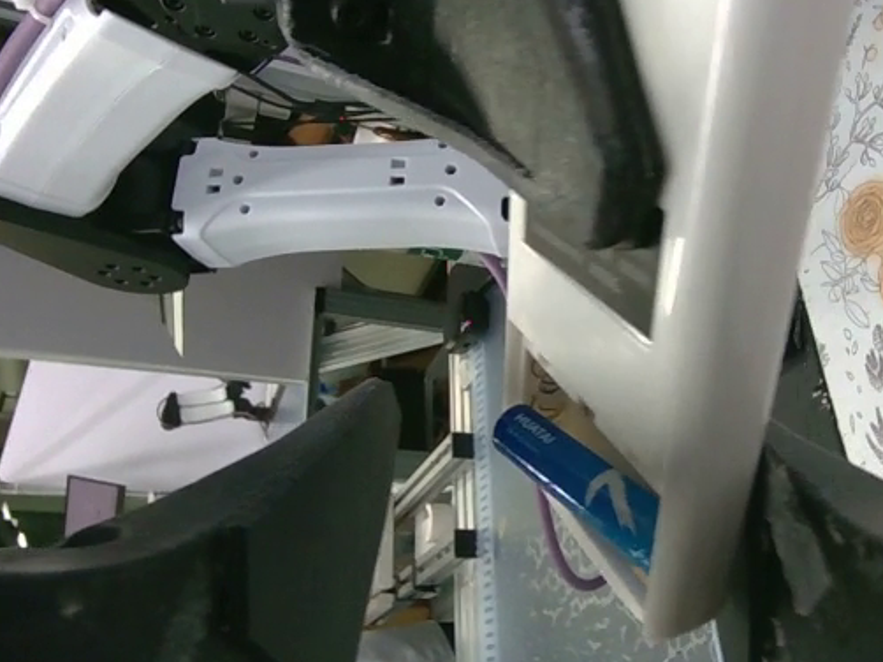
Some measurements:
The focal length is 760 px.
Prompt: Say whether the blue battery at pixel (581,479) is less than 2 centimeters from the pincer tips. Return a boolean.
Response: false

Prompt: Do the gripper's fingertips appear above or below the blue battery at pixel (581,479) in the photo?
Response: above

